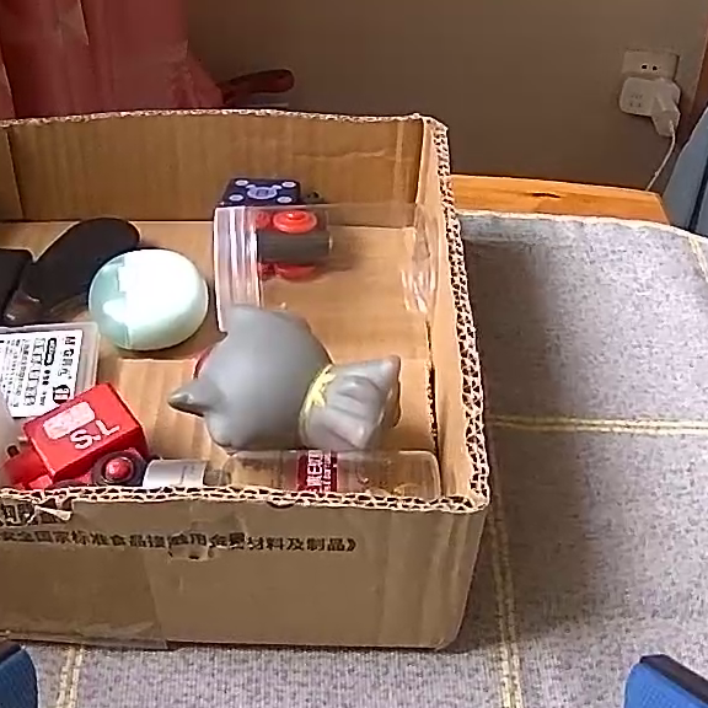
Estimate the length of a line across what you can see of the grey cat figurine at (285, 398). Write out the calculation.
Actual size ≈ 4.4 cm
Opposite edges: (265, 449), (313, 334)
Size in the image = √((313 − 265)² + (449 − 334)²) = 125 px
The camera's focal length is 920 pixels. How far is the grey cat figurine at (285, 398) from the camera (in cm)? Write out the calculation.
Distance from the camera = focal length × actual size ÷ size in the image = 920 × 4.4 ÷ 125 = 32.4 cm
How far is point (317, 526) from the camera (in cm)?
25.1
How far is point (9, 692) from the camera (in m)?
0.121
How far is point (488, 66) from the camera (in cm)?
125.7
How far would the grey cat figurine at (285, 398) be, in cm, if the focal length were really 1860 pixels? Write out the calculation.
Distance from the camera = focal length × actual size ÷ size in the image = 1860 × 4.4 ÷ 125 = 65.5 cm
